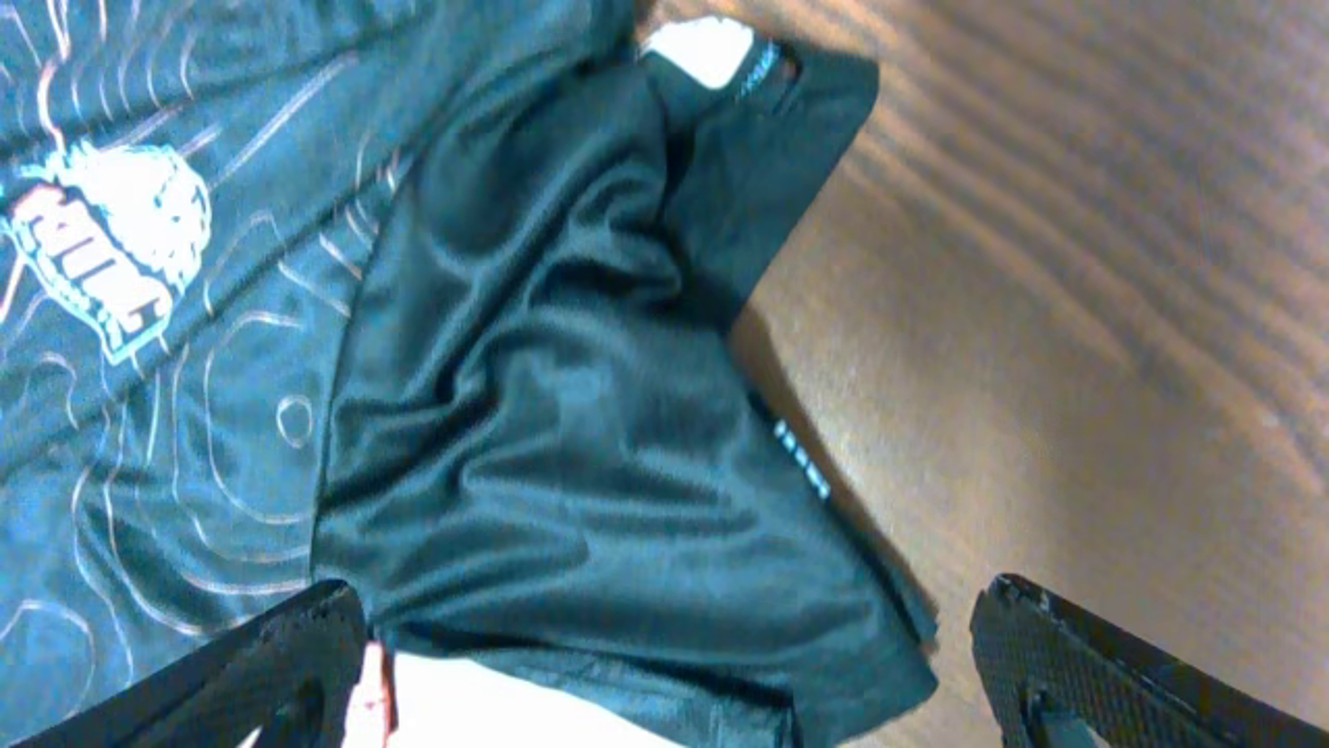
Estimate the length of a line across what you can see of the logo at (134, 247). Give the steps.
Real span ≈ 5.9 cm
Endpoints: (51, 155), (180, 297)
Span in the image = sqrt((180 - 51)^2 + (297 - 155)^2) = 192 px
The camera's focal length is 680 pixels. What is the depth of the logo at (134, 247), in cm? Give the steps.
Distance = focal length * real span / span in the image = 680 * 5.9 / 192 = 20.9 cm
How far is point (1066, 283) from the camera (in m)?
0.189
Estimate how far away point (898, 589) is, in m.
0.195
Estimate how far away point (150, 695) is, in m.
0.062
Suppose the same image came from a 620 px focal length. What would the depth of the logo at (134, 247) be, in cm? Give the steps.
Distance = focal length * real span / span in the image = 620 * 5.9 / 192 = 19.1 cm
